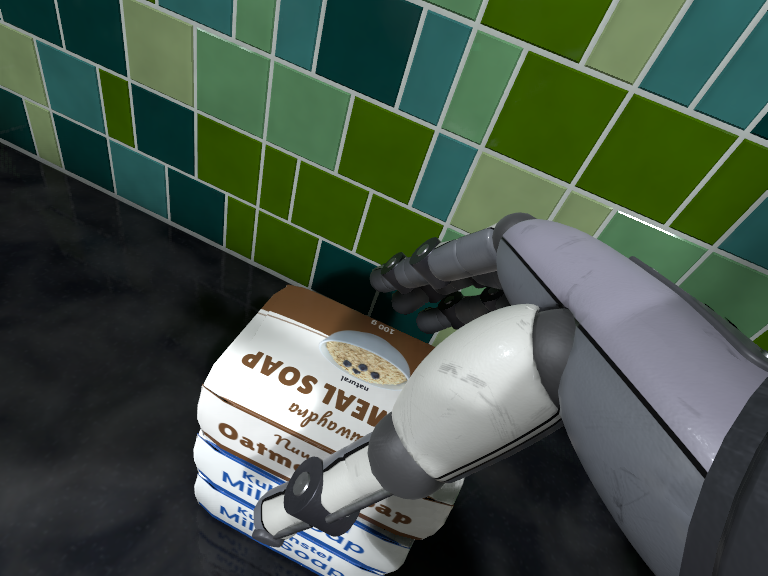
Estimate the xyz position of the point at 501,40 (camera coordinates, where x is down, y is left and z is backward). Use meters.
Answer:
(-0.110, -0.052, -0.196)

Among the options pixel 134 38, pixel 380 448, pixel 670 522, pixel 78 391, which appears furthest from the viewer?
pixel 134 38

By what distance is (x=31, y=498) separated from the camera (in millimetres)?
190

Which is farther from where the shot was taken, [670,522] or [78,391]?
[78,391]

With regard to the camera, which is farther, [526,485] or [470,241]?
[526,485]

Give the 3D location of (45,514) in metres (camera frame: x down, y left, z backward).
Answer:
(0.097, 0.144, -0.188)

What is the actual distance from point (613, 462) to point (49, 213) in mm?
376

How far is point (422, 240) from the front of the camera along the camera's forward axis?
269 mm

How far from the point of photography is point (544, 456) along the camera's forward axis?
0.279 m

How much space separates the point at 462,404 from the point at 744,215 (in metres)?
0.201

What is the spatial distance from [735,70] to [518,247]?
15.0 cm

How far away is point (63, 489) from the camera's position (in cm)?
19.6

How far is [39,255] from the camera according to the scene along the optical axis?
11.16 inches

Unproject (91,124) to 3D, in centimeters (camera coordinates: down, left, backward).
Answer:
(-11.5, 20.6, -31.0)

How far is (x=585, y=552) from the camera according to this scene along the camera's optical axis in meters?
0.241

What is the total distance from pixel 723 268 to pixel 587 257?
7.17 inches

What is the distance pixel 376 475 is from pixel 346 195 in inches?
7.97

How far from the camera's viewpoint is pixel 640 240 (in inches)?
8.79

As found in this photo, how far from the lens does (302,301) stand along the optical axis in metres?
0.177

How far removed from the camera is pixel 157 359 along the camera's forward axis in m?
0.254

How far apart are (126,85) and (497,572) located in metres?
0.356

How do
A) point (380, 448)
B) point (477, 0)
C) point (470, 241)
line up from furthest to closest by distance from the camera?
point (477, 0), point (470, 241), point (380, 448)
